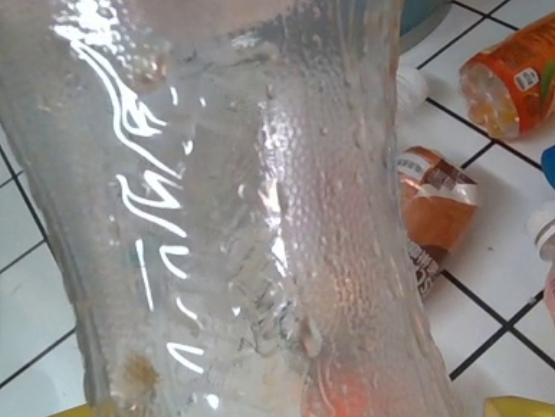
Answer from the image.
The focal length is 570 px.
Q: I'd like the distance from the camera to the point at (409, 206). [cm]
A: approx. 31.9 centimetres
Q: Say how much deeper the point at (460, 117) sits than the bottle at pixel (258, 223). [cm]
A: approx. 34.5 centimetres
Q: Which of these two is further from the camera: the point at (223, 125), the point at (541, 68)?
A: the point at (541, 68)
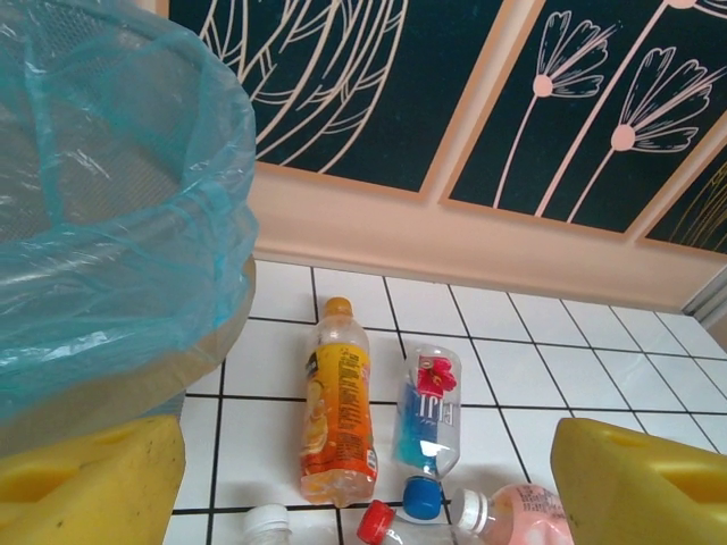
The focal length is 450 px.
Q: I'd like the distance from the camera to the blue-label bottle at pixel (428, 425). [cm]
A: approx. 39.4 centimetres
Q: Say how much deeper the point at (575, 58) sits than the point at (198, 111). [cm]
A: approx. 24.6 centimetres
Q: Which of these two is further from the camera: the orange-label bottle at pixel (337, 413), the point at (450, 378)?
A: the point at (450, 378)
